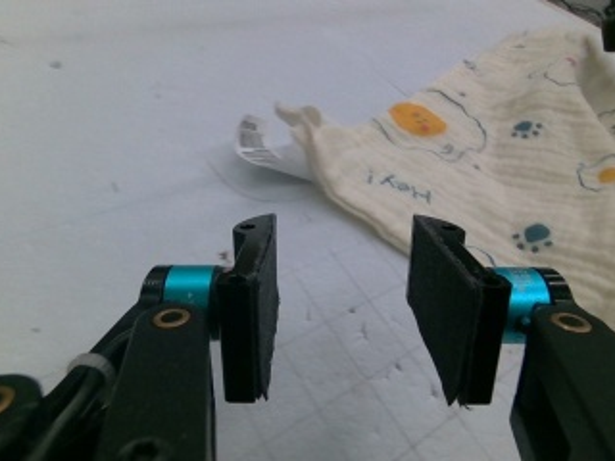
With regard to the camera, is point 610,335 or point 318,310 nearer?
point 610,335

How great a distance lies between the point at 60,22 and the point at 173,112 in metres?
0.11

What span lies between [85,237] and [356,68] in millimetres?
209

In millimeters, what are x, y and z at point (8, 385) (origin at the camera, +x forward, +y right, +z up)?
(55, -40, -21)

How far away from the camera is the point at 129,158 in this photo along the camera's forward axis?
0.19 metres

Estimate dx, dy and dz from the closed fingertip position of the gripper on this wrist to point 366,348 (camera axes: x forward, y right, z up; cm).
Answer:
(3.4, 1.2, -3.4)

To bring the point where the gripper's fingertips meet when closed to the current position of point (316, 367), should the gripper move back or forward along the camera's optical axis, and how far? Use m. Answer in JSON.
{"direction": "forward", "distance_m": 0.026}

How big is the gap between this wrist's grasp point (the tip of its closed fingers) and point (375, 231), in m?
0.08

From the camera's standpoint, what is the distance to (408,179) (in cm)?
20.7

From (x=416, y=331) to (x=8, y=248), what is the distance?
0.15 metres

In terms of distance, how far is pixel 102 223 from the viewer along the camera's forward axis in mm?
160

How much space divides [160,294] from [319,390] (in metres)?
0.08

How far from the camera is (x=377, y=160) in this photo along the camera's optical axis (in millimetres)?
210

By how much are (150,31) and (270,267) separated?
0.24m

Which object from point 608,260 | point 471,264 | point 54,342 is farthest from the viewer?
point 608,260

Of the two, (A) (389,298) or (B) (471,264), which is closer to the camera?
(B) (471,264)

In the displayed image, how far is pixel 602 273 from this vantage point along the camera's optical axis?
0.18 meters

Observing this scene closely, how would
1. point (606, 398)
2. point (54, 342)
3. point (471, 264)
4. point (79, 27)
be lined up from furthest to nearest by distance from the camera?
1. point (79, 27)
2. point (54, 342)
3. point (471, 264)
4. point (606, 398)

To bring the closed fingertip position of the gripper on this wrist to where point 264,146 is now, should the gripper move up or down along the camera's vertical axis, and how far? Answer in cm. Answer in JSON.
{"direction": "up", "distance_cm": 4.9}

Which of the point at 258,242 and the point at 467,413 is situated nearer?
the point at 258,242

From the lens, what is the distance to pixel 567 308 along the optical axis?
7.3cm

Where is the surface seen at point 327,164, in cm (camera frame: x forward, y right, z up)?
(19.4, 0.9, 3.1)

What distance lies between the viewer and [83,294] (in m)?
0.14

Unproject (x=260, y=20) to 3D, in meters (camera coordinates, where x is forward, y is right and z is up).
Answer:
(0.307, -0.035, 0.156)

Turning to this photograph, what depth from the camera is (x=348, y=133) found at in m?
0.21

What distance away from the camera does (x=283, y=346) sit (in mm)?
142

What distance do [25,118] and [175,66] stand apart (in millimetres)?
87
